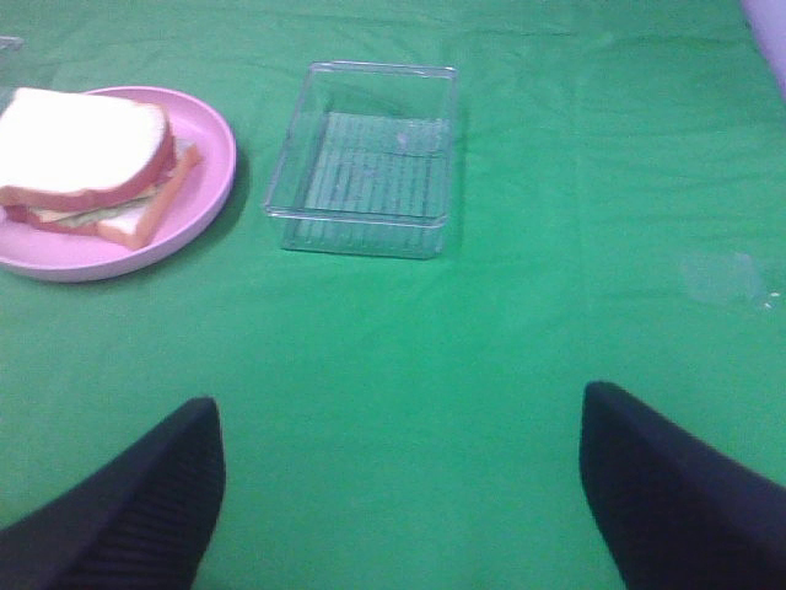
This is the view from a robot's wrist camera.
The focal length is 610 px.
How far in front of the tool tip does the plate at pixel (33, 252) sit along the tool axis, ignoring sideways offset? roughly 33 centimeters
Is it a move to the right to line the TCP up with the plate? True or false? false
